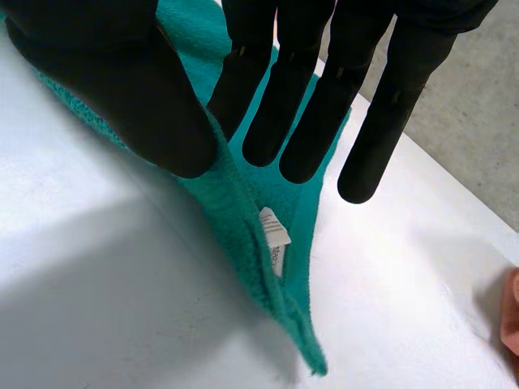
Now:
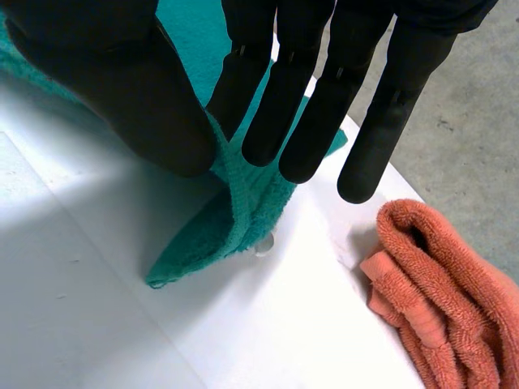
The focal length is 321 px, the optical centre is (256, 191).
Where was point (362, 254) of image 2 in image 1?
[493, 320]
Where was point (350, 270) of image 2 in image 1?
[488, 342]
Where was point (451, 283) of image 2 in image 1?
out of view
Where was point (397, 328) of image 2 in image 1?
out of view
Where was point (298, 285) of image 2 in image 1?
[449, 369]
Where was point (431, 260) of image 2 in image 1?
out of view
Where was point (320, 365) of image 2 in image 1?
out of view
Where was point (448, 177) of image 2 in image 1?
out of view
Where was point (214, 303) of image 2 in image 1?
out of view
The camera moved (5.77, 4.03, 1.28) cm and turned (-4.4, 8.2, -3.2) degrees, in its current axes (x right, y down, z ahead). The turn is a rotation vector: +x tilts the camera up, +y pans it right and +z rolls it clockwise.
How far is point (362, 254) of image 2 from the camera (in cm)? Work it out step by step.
In image 1: (493, 320)
Lens distortion: small
With the camera's turn undone = (493, 320) rotated by (4.4, -8.2, 3.2) degrees = (417, 293)
Parallax in x = 417 − 362 = 55 px
Pixels from centre = 417 − 256 = 161 px
Depth = (focal length × move right − pixels from centre × move ahead) ÷ parallax = (321 × 5.77 − 161 × 1.28) ÷ 55 = (1852.17 − 206.08) ÷ 55 = 1646.09 ÷ 55 = 29.9 cm
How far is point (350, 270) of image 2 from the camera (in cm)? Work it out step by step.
In image 1: (488, 342)
Lens distortion: small
With the camera's turn undone = (488, 342) rotated by (4.4, -8.2, 3.2) degrees = (412, 312)
Parallax in x = 412 − 350 = 62 px
Pixels from centre = 412 − 256 = 156 px
Depth = (focal length × move right − pixels from centre × move ahead) ÷ parallax = (321 × 5.77 − 156 × 1.28) ÷ 62 = (1852.17 − 199.68) ÷ 62 = 1652.49 ÷ 62 = 26.7 cm
